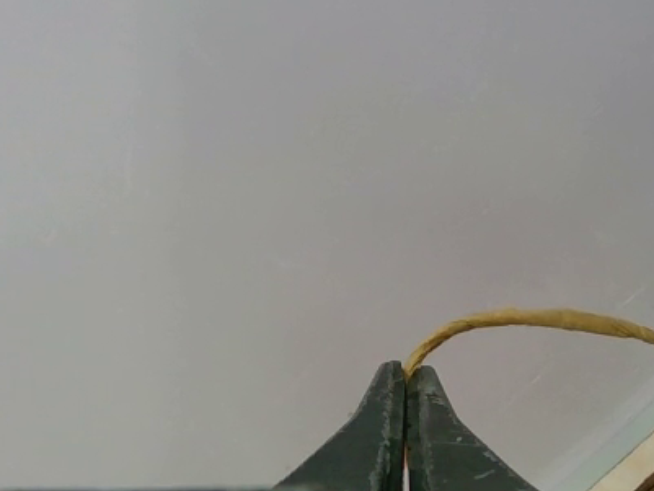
[request] the depth at the spot at (69, 31)?
[reply] 34.0 cm
[request] Check: the spot at (490, 90) nearer than 20 cm to camera? Yes or no?
[reply] no
[request] Looking at this photo, what's the depth of the spot at (359, 392)?
[reply] 44.8 cm
[request] What's the depth of the spot at (343, 88) in this frame?
[reply] 37.6 cm
[request] What's the camera's distance to the spot at (617, 237)?
[reply] 45.3 cm
